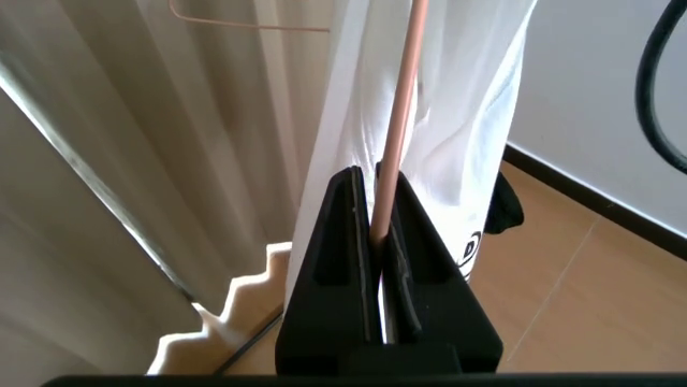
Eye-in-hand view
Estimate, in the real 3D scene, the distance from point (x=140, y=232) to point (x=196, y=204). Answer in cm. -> 15.2 cm
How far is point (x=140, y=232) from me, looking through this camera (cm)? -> 81.8 cm, roughly.
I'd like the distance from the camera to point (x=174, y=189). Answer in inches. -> The camera is 33.4 in from point (x=174, y=189).
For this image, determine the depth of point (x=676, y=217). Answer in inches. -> 50.3 in.
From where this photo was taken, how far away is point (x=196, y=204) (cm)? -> Maybe 92.3 cm.
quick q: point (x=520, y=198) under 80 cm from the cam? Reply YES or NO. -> NO
